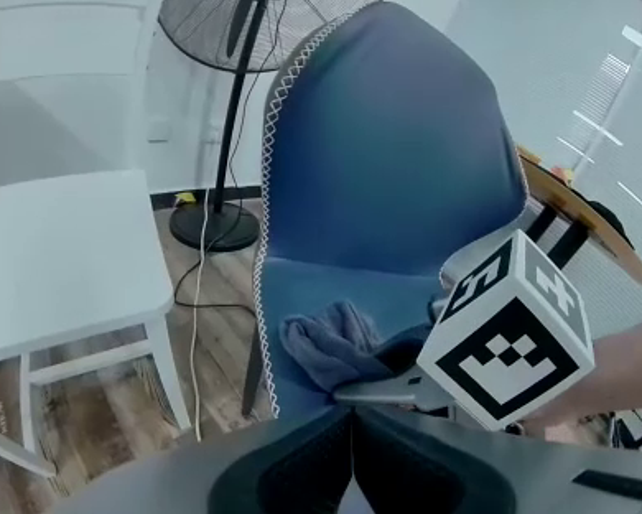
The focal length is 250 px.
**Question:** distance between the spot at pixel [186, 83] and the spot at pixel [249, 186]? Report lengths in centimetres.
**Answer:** 62.3 centimetres.

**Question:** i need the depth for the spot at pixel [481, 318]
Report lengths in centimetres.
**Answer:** 8.6 centimetres.

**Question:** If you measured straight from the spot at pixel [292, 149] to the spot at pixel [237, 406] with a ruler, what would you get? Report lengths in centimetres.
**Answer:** 58.1 centimetres.

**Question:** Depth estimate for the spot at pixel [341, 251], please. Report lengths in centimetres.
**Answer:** 37.1 centimetres.

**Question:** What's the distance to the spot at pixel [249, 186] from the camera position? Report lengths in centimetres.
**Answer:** 137.0 centimetres.

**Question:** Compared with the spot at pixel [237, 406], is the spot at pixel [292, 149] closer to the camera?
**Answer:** Yes.

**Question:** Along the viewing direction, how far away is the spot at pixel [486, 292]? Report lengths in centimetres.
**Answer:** 8.5 centimetres.

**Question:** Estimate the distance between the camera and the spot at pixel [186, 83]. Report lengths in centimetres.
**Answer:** 84.1 centimetres.

